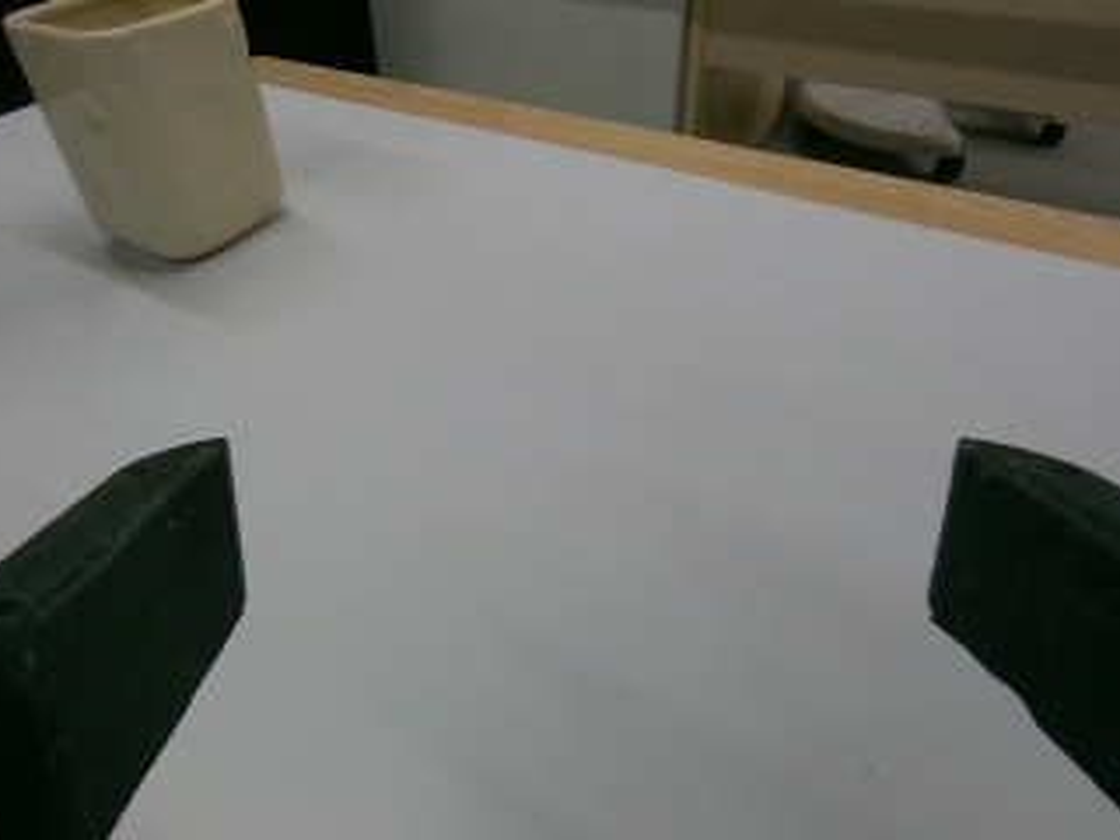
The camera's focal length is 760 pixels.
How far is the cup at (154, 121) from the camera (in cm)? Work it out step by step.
Actual size ≈ 9.6 cm
Opposite edges: (57, 147), (260, 93)
Size in pixels = sqrt((260 - 57)^2 + (147 - 93)^2) = 210 px
Distance from the camera = focal length * actual size / size in pixels = 760 * 9.6 / 210 = 34.7 cm
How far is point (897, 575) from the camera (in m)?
0.22
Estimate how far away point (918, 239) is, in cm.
35.3
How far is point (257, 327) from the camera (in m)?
0.33
